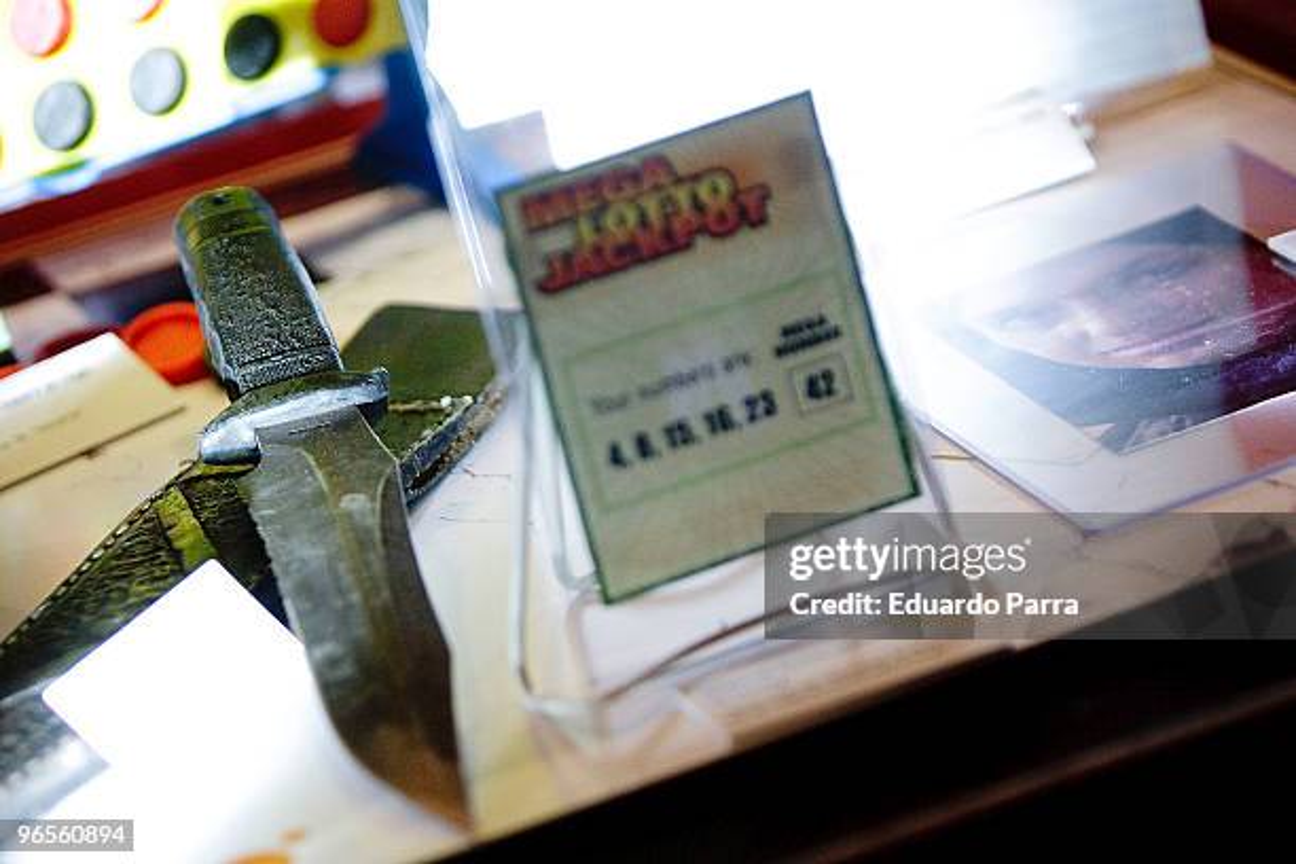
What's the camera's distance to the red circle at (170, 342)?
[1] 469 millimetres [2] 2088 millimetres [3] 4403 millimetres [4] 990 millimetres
4
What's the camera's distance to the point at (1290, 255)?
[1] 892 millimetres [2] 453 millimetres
1
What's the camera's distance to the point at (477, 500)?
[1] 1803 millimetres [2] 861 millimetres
2
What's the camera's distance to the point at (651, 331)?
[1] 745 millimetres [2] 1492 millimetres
1
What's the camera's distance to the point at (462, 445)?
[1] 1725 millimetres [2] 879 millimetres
2
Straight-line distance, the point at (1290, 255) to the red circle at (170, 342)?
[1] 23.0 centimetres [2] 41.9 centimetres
2
